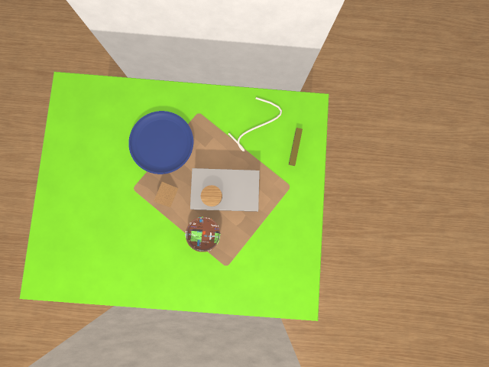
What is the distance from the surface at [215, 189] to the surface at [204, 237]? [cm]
14 cm

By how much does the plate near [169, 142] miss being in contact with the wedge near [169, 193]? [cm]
2 cm

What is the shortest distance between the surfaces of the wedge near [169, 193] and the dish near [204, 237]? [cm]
7 cm

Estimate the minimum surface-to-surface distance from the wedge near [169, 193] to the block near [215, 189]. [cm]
4 cm

